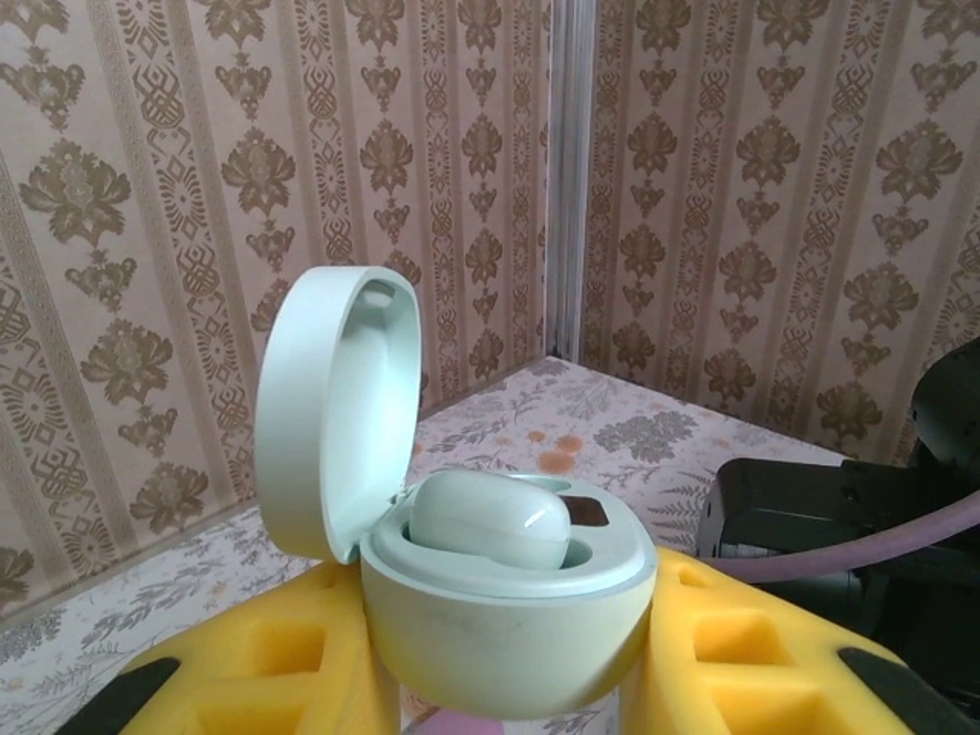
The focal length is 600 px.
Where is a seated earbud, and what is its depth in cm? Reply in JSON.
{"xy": [490, 521], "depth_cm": 7.1}
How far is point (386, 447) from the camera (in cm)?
10.7
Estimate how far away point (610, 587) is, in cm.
6.7
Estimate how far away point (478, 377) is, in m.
0.83
